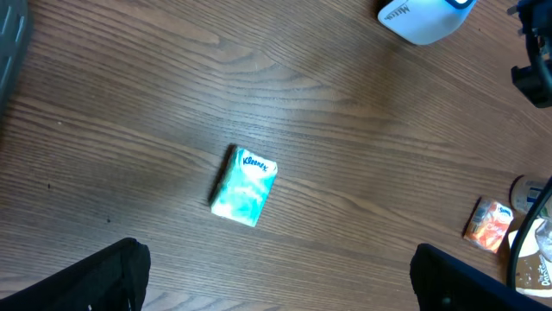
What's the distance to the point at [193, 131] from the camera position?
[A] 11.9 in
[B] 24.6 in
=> [A] 11.9 in
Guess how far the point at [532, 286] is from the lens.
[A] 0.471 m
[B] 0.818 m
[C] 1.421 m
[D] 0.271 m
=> [A] 0.471 m
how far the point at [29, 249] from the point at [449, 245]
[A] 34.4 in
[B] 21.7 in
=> [B] 21.7 in
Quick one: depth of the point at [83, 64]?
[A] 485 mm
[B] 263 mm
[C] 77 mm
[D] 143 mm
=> [B] 263 mm
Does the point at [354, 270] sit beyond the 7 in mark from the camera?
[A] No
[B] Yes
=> [B] Yes
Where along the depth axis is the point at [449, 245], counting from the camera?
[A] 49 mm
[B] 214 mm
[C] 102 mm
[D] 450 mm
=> [D] 450 mm
